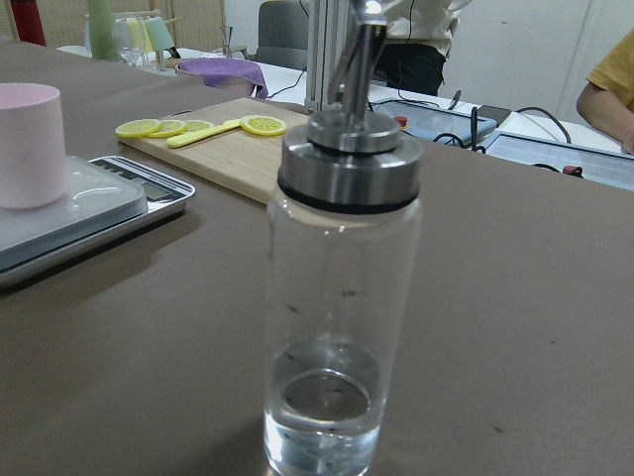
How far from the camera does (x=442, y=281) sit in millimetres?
375

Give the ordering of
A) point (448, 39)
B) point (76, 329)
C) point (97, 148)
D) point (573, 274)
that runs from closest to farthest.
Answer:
point (76, 329) → point (573, 274) → point (97, 148) → point (448, 39)

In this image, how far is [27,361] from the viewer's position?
28.1cm

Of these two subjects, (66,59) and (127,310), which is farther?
(66,59)

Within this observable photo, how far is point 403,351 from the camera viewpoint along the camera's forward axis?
30.5 centimetres

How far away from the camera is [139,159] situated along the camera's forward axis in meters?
0.565

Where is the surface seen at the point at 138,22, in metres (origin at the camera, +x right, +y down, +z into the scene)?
(-0.479, -0.570, 1.218)

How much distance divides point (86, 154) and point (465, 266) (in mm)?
471

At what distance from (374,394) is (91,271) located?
0.874 ft

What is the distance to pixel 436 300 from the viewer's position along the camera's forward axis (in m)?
0.353

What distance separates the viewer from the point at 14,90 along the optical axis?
1.208 ft

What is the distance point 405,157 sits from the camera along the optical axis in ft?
0.508

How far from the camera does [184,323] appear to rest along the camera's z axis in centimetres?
31.7

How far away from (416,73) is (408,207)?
1.593m

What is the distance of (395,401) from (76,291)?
0.244 meters

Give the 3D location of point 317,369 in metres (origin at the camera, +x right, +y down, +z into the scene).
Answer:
(0.000, 0.054, 0.186)

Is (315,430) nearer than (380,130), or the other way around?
(380,130)

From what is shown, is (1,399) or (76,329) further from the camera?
(76,329)

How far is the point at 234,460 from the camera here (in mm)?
233

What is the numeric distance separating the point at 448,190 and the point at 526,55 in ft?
6.800

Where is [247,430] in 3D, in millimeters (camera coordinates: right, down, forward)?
(-38, 105, 247)

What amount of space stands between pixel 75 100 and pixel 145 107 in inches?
4.92

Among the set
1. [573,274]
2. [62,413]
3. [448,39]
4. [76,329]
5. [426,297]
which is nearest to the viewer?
[62,413]
